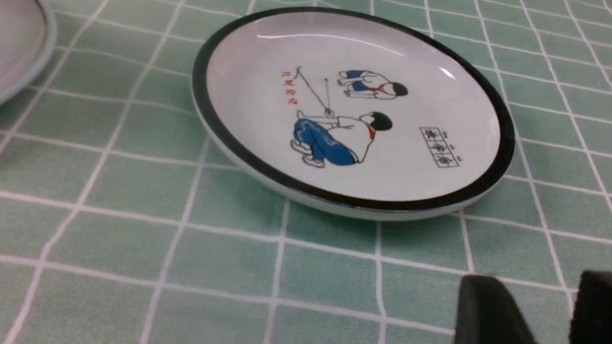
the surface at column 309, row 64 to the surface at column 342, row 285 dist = 17 cm
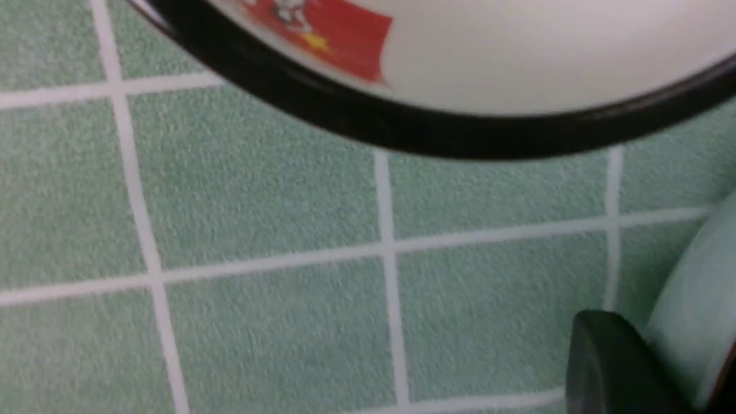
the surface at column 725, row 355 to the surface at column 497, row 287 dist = 5 cm
